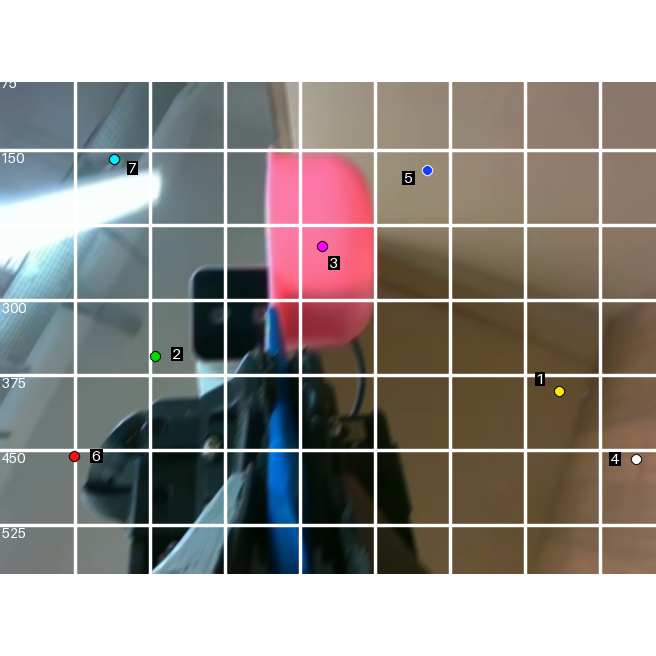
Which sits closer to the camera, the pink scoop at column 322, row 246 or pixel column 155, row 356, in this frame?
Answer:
I'd say the pink scoop at column 322, row 246.
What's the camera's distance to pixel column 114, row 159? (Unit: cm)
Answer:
The camera is 199 centimetres from pixel column 114, row 159.
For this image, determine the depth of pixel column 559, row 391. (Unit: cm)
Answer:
About 99 centimetres from the camera.
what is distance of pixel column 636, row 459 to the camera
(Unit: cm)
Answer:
Around 72 centimetres.
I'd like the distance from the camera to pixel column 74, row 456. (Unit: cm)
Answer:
211 centimetres from the camera.
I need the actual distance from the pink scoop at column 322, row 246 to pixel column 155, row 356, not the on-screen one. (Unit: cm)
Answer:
Best guess: 227 centimetres.
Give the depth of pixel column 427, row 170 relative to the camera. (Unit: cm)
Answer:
Around 83 centimetres.
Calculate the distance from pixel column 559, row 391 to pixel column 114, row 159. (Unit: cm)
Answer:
My estimate is 200 centimetres.
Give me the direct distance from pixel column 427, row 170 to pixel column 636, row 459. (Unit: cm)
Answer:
Somewhere around 58 centimetres.
